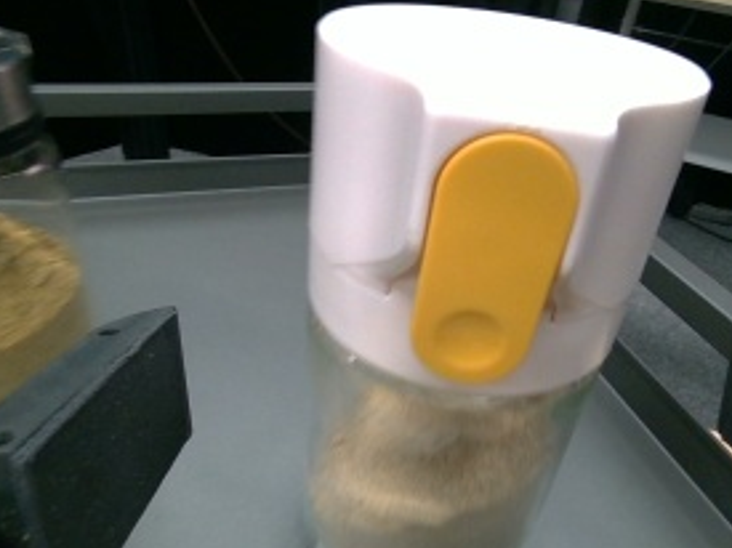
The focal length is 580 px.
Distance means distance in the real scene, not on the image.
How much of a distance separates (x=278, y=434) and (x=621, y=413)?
0.16m

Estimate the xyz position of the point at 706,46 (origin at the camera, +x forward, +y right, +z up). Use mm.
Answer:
(1779, 1080, 722)

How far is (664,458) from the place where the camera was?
0.25 metres

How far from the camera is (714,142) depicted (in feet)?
5.87

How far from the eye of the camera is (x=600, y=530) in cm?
21.9

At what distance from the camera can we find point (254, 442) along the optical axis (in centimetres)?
24.0

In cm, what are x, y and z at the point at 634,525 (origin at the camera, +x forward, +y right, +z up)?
(22.2, 10.7, -10.0)

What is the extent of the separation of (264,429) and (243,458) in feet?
0.06

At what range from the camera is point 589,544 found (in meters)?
0.21

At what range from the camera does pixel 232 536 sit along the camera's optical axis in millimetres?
207

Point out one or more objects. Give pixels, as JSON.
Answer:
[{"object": "glass jar", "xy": [461, 408]}]

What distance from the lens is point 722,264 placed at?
1.81 meters

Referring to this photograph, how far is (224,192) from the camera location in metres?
0.41
